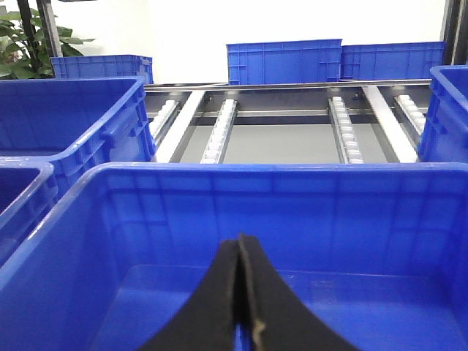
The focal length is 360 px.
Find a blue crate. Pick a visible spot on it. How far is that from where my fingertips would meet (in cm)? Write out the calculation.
Where the fingertips would meet: pixel (241, 266), depth: about 11.7 cm
Blue crate: pixel (308, 61), depth: about 135.0 cm
Ahead = object depth - fingertip depth = 135.0 - 11.7 = 123.3 cm
Right of the fingertips: about 28.2 cm
Down from the fingertips: about -42.6 cm
Total distance = sqrt(ahead^2 + right^2 + down^2) = sqrt(123.3^2 + 28.2^2 + (-42.6)^2) = 133.5 cm
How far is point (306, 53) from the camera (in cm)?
134.2
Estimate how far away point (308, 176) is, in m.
0.390
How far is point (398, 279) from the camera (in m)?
0.449
